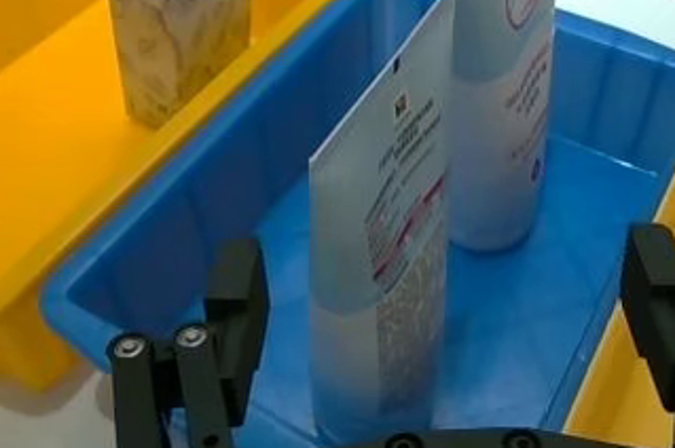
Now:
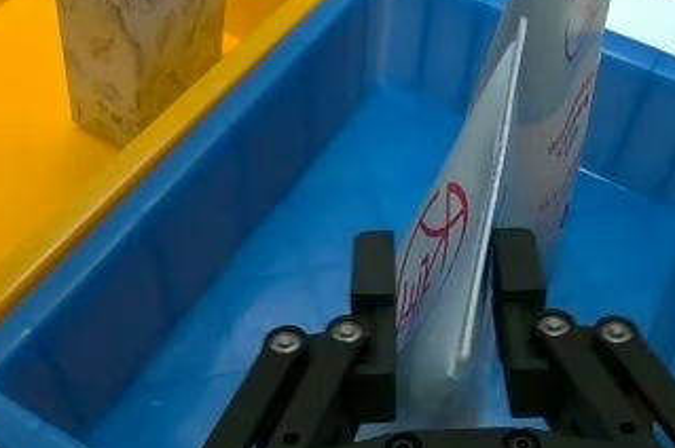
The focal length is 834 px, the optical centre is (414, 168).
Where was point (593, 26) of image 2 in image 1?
[540, 2]
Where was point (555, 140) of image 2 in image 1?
[511, 98]
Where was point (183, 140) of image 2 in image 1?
[214, 115]
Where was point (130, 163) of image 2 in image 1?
[172, 133]
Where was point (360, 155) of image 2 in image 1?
hidden
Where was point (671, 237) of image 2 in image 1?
[644, 194]
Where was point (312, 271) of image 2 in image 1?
hidden
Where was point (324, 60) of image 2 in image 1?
[334, 51]
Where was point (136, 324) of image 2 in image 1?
[181, 266]
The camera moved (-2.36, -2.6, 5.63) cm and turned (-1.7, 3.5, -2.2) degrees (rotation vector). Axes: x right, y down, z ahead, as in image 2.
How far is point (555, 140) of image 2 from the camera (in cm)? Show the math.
Match in image 1: (511, 98)
Lens distortion: small
Without the rotation = (511, 98) rotated by (1.7, -3.5, 2.2) degrees = (463, 76)
Shift in x = 463 − 555 = -92 px
Pixels from centre = 463 − 414 = 49 px
Depth = (focal length × move right − pixels from centre × move ahead) ÷ shift = (834 × (-2.36) − 49 × 5.63) ÷ (-92) = (-1968.24 − 275.87) ÷ (-92) = -2244.11 ÷ (-92) = 24.4 cm
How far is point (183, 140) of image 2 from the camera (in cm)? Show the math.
Match in image 1: (214, 115)
Lens distortion: small
Without the rotation = (214, 115) rotated by (1.7, -3.5, 2.2) degrees = (161, 80)
Shift in y = 80 − 140 = -60 px
Pixels from centre = 80 − 168 = -88 px
Depth = (focal length × move down − pixels from centre × move ahead) ÷ shift = (834 × (-2.6) − (-88) × 5.63) ÷ (-60) = (-2168.4 − (-495.44)) ÷ (-60) = -1672.96 ÷ (-60) = 27.9 cm
